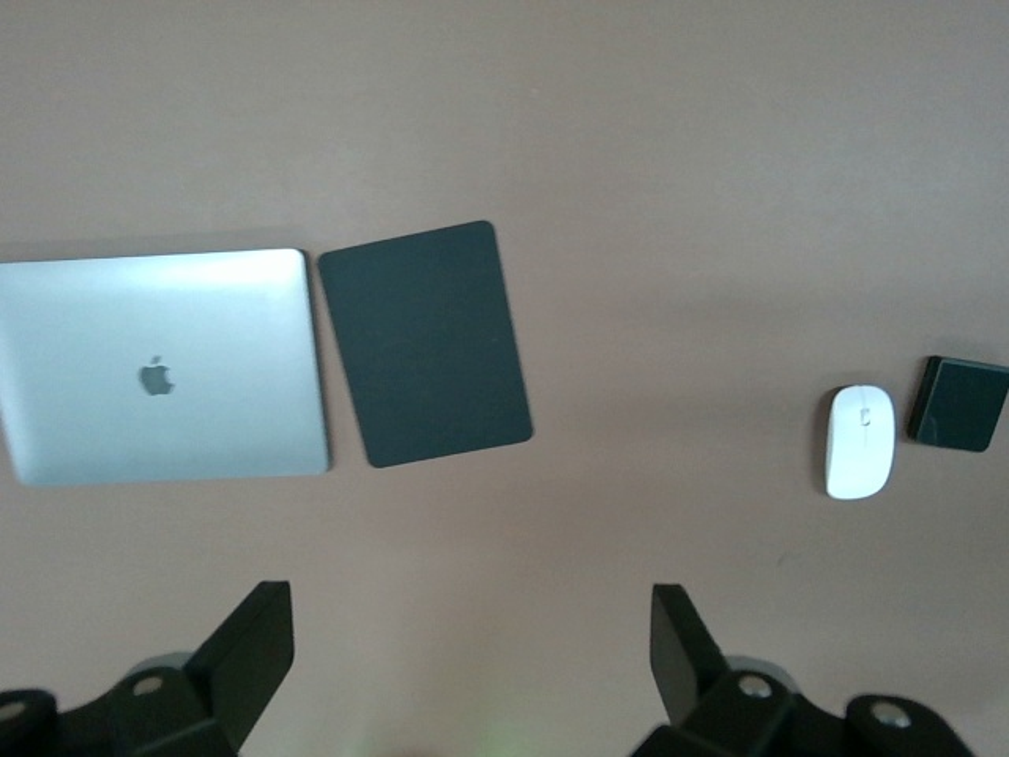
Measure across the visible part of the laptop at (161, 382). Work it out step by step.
Physical size ≈ 21.1 cm
Endpoints: (155, 256), (167, 480)
Size in pixels = √((167 − 155)² + (480 − 256)²) = 224 px
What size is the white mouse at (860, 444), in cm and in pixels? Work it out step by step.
Physical size ≈ 11.0 cm
Endpoints: (860, 385), (860, 497)
Size in pixels = 497 − 385 = 112 px
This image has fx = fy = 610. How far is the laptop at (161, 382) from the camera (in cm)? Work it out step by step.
Depth = focal length × physical size / size in pixels = 610 × 21.1 / 224 = 57.5 cm
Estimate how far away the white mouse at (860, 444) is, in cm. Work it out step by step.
Depth = focal length × physical size / size in pixels = 610 × 11.0 / 112 = 59.9 cm
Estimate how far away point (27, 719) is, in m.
0.094
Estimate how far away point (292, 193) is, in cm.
53.7
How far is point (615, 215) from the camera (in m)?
0.543
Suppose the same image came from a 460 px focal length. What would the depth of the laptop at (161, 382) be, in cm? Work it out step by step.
Depth = focal length × physical size / size in pixels = 460 × 21.1 / 224 = 43.3 cm
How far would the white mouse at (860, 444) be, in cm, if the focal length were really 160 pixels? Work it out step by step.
Depth = focal length × physical size / size in pixels = 160 × 11.0 / 112 = 15.7 cm
